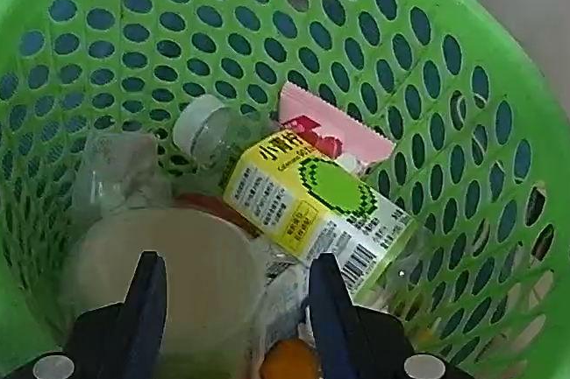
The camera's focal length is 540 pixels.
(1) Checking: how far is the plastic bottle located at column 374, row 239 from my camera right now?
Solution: 26.6 centimetres, roughly.
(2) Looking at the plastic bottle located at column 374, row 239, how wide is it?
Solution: Close to 5.6 centimetres.
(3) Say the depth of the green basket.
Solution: It's 26.6 centimetres away.
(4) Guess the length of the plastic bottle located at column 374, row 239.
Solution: Roughly 16.9 centimetres.
